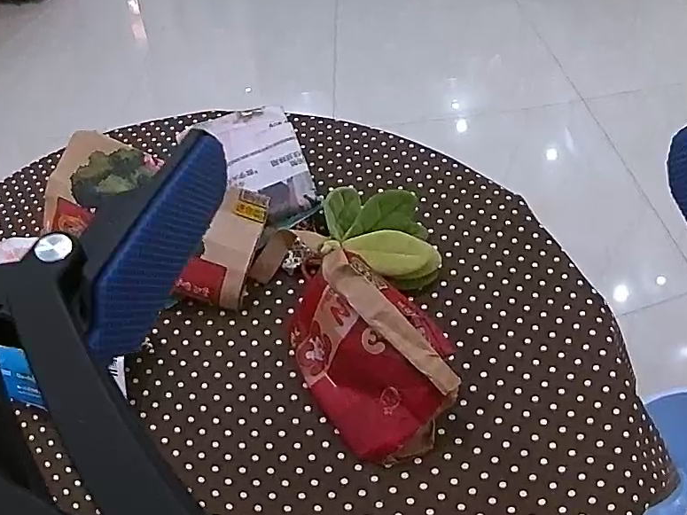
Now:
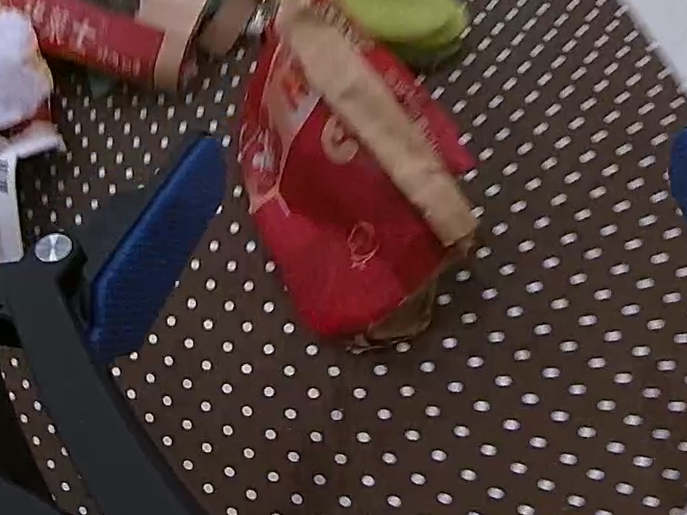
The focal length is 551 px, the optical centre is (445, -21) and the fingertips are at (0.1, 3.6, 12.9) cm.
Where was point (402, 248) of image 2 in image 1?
[416, 400]
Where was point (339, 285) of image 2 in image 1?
[376, 426]
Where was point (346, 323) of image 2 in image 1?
[382, 447]
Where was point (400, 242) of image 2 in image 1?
[415, 396]
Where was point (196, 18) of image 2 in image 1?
[248, 259]
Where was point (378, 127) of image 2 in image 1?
[397, 333]
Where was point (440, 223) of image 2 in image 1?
[439, 384]
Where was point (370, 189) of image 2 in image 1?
[395, 368]
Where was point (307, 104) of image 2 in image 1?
[349, 321]
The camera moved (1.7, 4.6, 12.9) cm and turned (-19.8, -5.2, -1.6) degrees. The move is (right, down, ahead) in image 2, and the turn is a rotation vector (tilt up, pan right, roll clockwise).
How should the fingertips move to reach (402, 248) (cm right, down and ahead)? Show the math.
In image 1: (416, 400)
Lens distortion: too large to triangulate
Depth ≈ 16.4 cm
Right of the camera ≈ -1.4 cm
Down from the camera ≈ 8.8 cm
From the fingertips = (right, down, depth) - fingertips = (-1.4, 8.8, 16.4) - (0.1, 3.6, 12.9) = (-1.5, 5.2, 3.5) cm
If I closed now, would that point be between the fingertips? no
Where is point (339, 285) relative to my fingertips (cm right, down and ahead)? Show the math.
In image 1: (376, 426)
Lens distortion: too large to triangulate
Depth ≈ 16.9 cm
Right of the camera ≈ -3.7 cm
Down from the camera ≈ 10.8 cm
From the fingertips = (right, down, depth) - fingertips = (-3.7, 10.8, 16.9) - (0.1, 3.6, 12.9) = (-3.8, 7.2, 4.0) cm
If I closed now, would that point be between the fingertips? no
